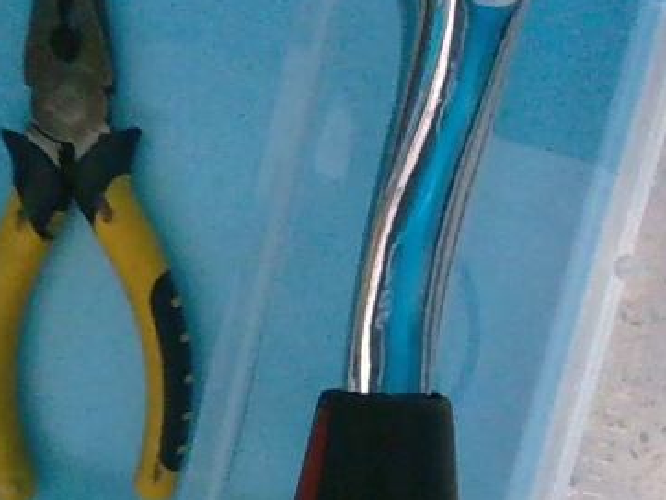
<question>depth of the chrome ratchet at (x=413, y=215)
Tell me briefly.</question>
<answer>Approximately 0.087 m.</answer>
<question>depth from camera for pixel (x=516, y=278)
Tell me briefly.</question>
<answer>0.201 m, roughly.</answer>
<question>How far from the camera would you say pixel (x=392, y=427) is? Tell me briefly.</question>
<answer>Looks like 0.086 m.</answer>
